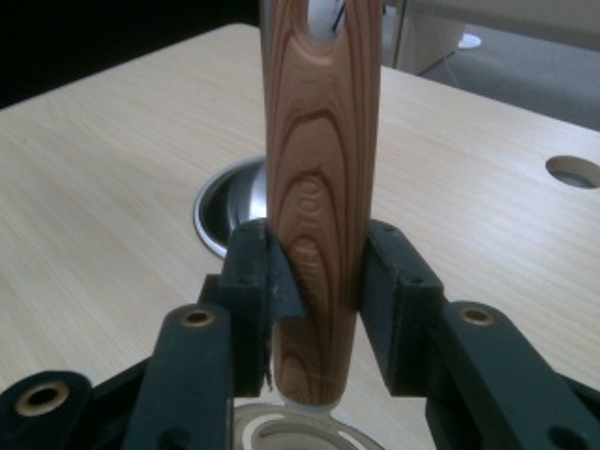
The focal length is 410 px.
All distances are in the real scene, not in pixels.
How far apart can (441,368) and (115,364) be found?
233mm

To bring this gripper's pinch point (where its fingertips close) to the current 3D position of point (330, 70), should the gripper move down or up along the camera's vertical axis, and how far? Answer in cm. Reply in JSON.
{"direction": "up", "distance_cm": 3.8}

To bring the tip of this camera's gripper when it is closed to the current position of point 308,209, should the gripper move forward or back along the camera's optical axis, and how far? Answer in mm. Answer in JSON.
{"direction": "back", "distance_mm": 25}

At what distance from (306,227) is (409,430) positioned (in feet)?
0.61

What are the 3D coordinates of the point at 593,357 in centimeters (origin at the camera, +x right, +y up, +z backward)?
(17.9, -8.1, -25.9)

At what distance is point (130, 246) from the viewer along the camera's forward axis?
319 mm

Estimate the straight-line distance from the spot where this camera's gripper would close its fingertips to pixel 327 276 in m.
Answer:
0.02

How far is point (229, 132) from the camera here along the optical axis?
43.6 centimetres

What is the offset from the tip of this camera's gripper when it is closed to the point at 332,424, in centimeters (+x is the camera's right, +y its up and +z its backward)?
(1.6, -10.1, -11.2)

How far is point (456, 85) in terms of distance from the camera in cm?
207.1

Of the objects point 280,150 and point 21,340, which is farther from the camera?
point 21,340

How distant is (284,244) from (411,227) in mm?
261

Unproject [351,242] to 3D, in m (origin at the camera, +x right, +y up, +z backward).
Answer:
(0.011, -0.004, -0.091)

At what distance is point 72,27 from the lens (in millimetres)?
613

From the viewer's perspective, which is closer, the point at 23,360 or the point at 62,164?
the point at 23,360

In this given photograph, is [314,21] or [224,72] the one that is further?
[224,72]

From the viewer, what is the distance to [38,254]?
31.3 cm

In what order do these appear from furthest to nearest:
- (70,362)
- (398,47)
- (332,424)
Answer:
(398,47), (70,362), (332,424)

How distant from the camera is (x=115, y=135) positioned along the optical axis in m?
0.43

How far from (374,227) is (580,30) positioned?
1.79 metres

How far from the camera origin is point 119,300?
28.3 cm

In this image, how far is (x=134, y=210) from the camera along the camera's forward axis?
34.8cm

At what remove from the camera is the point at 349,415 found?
0.759 feet

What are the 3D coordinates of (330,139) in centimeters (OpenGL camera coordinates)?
(0.6, 1.7, -8.2)

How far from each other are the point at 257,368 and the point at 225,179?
0.31 meters

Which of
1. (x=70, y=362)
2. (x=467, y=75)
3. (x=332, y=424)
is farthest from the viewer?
(x=467, y=75)

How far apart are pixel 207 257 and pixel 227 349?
25.6cm
